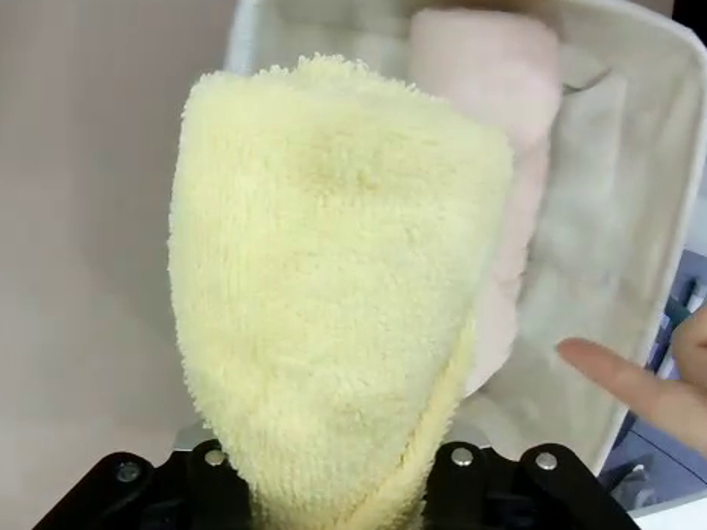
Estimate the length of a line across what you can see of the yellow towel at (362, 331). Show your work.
True span ≈ 6.5 cm
Edge pixels: (172, 290), (472, 355)
Apparent span = √((472 − 172)² + (355 − 290)²) = 307 px
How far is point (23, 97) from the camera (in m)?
0.272
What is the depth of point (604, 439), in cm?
29.6
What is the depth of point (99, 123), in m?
0.287
